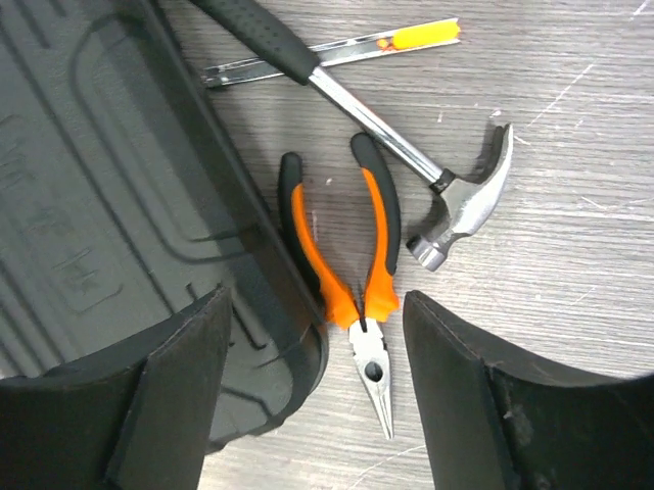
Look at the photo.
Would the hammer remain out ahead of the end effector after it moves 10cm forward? no
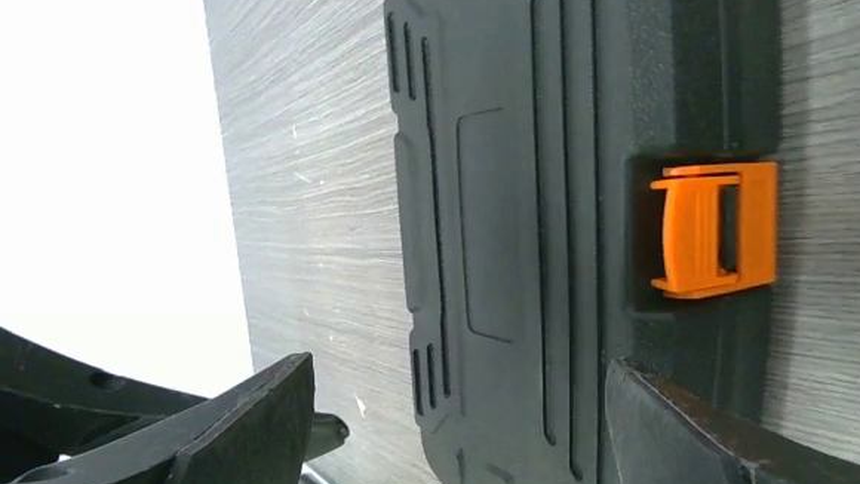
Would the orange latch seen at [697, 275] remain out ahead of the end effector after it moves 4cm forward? no
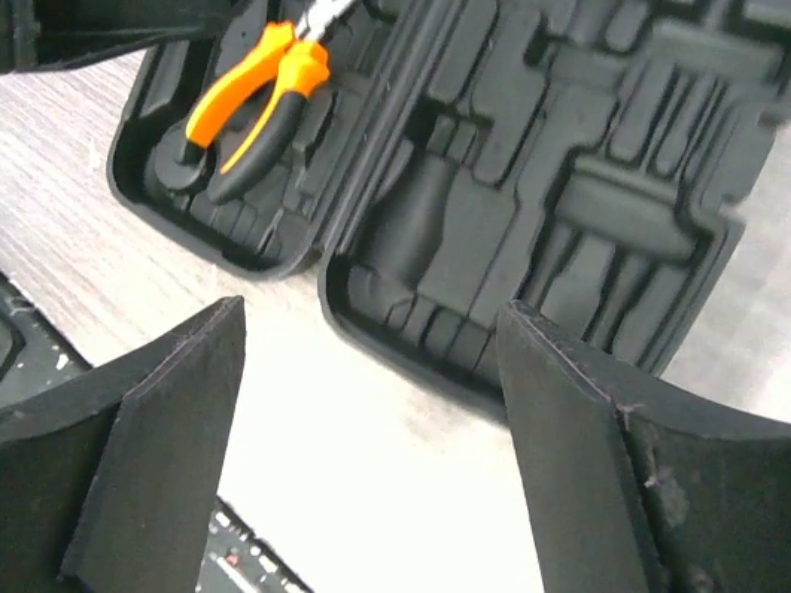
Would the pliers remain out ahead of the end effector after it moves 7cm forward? yes
